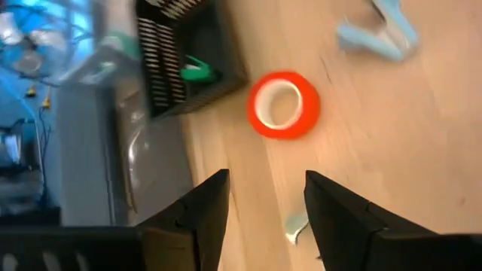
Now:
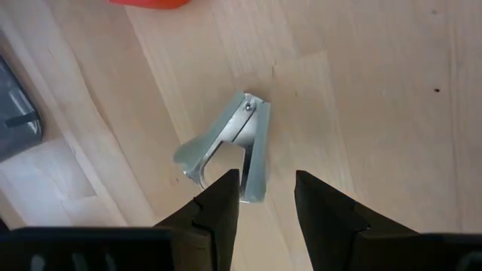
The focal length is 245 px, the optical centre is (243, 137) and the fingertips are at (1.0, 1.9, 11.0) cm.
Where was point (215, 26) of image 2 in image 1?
[315, 152]
